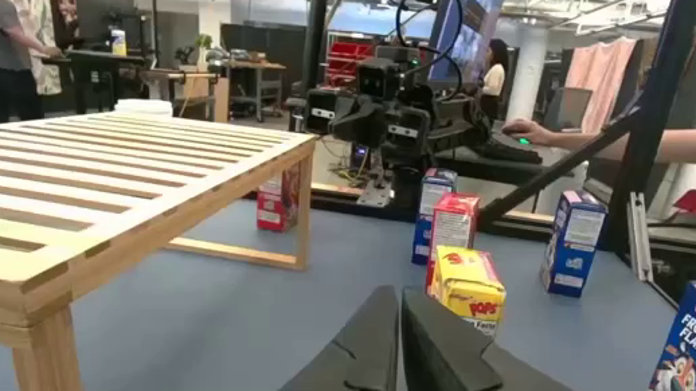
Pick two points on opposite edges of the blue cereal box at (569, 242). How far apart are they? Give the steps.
Actual size ≈ 5.0 cm
Edge pixels: (551, 238), (593, 249)
Apparent size = √((593 - 551)² + (249 - 238)²) = 43 px
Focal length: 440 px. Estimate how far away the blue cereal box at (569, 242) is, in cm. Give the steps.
Depth = focal length · actual size / apparent size = 440 · 5.0 / 43 = 51.2 cm
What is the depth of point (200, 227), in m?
0.64
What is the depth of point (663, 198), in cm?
377.3
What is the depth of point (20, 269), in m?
0.15
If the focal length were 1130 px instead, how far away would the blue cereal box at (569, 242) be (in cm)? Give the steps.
Depth = focal length · actual size / apparent size = 1130 · 5.0 / 43 = 131.4 cm
